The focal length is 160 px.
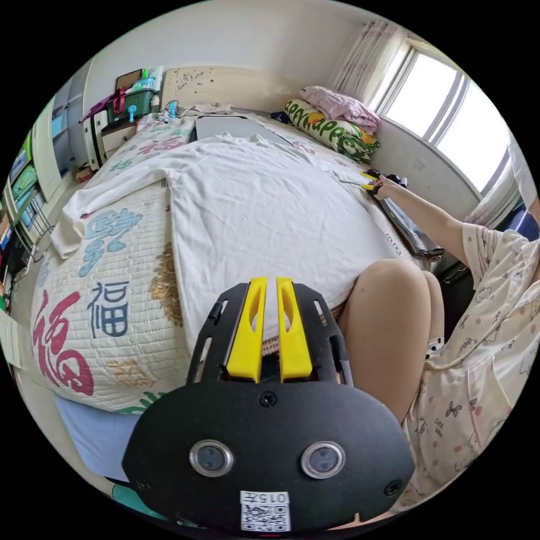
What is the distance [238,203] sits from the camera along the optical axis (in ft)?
1.41

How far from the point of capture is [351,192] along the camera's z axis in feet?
2.60

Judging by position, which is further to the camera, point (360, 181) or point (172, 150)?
point (360, 181)

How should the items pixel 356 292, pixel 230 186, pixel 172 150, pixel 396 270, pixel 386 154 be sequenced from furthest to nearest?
pixel 386 154, pixel 172 150, pixel 230 186, pixel 356 292, pixel 396 270

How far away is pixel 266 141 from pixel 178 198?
783 mm

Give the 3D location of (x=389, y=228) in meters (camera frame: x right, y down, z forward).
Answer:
(0.666, -0.273, 0.732)

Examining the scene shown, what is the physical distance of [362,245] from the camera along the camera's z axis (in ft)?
1.66

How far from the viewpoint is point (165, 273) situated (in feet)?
1.00

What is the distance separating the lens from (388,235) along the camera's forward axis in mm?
677

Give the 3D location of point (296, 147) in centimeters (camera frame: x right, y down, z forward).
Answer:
(18.8, -99.8, 98.5)

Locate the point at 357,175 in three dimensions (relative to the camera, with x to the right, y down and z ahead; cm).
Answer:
(71.5, -84.4, 106.4)

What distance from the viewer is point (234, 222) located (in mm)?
393

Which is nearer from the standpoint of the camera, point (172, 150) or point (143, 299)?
point (143, 299)

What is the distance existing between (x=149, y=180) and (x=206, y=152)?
1.065ft

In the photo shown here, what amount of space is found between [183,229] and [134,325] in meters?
0.25

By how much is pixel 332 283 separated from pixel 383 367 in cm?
23.0

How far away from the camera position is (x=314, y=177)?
2.156ft

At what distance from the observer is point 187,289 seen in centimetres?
28.1

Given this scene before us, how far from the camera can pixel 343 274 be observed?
1.355 feet

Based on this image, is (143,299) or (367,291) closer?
(143,299)

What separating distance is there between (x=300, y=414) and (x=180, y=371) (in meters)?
0.31

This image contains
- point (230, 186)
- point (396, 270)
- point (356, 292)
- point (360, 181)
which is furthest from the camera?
point (360, 181)

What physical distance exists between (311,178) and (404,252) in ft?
2.03
